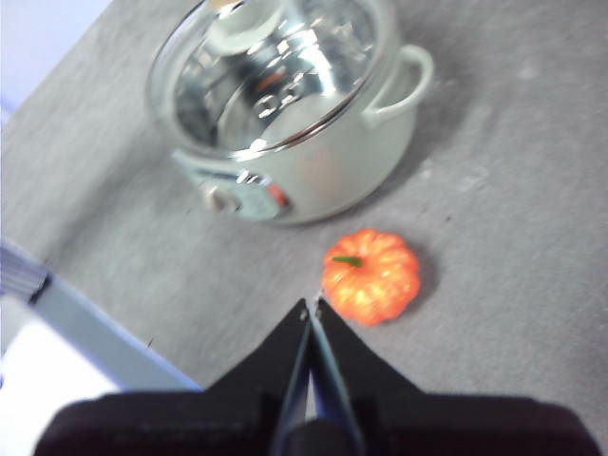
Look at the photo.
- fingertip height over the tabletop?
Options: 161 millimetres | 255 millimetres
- 255 millimetres
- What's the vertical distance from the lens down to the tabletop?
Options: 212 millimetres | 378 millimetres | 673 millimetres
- 378 millimetres
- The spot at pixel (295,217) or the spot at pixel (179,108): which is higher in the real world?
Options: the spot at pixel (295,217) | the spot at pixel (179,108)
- the spot at pixel (179,108)
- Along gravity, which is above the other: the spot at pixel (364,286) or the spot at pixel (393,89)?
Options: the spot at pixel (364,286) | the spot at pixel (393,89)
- the spot at pixel (393,89)
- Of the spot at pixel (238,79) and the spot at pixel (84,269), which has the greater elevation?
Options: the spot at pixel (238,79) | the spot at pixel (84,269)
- the spot at pixel (238,79)
